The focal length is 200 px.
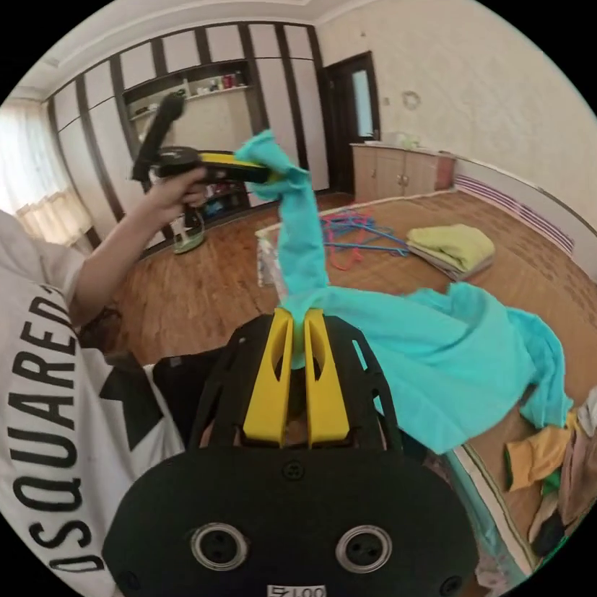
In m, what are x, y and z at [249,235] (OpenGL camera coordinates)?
(-0.546, 0.708, -2.186)

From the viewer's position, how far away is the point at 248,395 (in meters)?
0.07

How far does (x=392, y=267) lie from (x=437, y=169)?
4.761 feet

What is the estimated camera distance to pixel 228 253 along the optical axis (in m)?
1.95

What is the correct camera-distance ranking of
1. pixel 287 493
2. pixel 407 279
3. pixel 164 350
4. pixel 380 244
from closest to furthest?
pixel 287 493 < pixel 407 279 < pixel 380 244 < pixel 164 350

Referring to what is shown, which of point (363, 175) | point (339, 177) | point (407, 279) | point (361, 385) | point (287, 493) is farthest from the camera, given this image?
point (339, 177)

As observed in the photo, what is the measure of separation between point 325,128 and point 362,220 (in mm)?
2672

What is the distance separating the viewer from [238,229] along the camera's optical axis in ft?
7.90

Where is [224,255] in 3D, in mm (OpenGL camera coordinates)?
(-738, 442, -1946)

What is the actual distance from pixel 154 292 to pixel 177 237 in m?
1.06

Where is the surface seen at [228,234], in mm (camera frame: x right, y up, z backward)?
(-852, 795, -2345)

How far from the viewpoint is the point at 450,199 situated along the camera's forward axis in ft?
3.90

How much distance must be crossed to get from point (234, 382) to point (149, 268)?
2736 mm

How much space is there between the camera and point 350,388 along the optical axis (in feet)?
0.23

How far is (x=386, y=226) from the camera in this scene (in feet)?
2.67

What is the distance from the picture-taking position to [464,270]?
1.583 feet

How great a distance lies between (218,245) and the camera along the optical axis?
7.016 feet

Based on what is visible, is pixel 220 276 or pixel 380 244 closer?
pixel 380 244

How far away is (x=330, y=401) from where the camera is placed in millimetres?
66

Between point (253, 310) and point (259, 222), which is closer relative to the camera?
point (253, 310)

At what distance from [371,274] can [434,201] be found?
1089 mm

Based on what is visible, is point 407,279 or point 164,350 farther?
point 164,350

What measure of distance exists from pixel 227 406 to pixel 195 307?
1.53m
